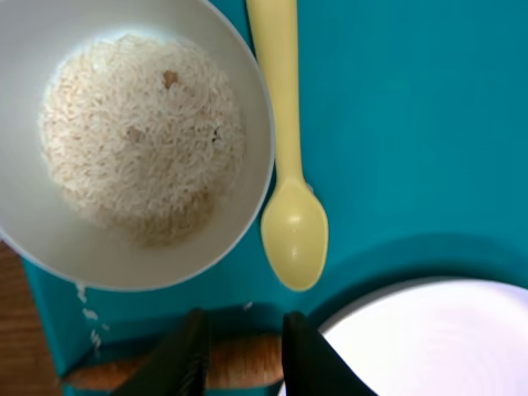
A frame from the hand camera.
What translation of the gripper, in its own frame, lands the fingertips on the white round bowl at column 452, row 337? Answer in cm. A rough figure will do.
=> Right by 12 centimeters, down by 9 centimeters and forward by 8 centimeters.
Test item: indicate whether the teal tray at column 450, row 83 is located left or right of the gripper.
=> Right.
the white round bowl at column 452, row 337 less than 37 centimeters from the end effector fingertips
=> Yes.
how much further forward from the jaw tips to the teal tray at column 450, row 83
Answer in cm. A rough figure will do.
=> Roughly 11 centimeters.
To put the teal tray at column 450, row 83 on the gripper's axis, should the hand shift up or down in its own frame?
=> Up.
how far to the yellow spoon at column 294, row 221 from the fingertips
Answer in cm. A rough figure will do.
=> Roughly 9 centimeters.
